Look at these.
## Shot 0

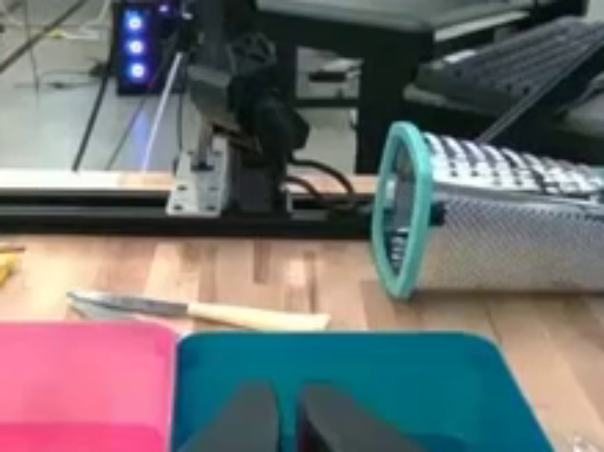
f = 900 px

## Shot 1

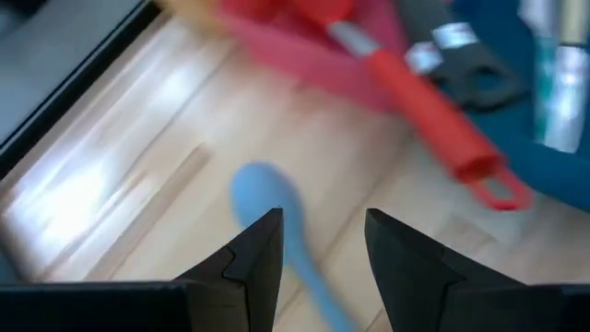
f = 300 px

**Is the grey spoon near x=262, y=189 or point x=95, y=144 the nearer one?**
grey spoon near x=262, y=189

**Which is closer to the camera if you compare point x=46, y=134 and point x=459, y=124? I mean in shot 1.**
point x=459, y=124

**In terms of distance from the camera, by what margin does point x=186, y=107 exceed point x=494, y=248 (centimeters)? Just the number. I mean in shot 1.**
10.6

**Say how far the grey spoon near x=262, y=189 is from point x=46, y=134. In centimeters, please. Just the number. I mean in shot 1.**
29.5

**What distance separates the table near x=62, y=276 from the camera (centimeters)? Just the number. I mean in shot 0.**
75.9

